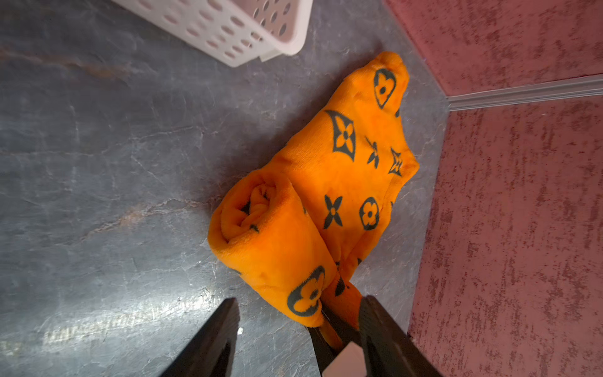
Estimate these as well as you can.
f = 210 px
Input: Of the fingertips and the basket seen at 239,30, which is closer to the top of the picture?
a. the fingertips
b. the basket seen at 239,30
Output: b.
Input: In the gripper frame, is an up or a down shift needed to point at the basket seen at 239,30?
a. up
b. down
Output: a.
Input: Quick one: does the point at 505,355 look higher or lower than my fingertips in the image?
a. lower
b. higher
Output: a.
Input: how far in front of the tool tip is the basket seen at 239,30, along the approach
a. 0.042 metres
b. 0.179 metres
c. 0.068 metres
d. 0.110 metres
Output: d.
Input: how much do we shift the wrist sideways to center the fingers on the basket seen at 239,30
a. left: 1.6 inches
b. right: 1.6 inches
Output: a.
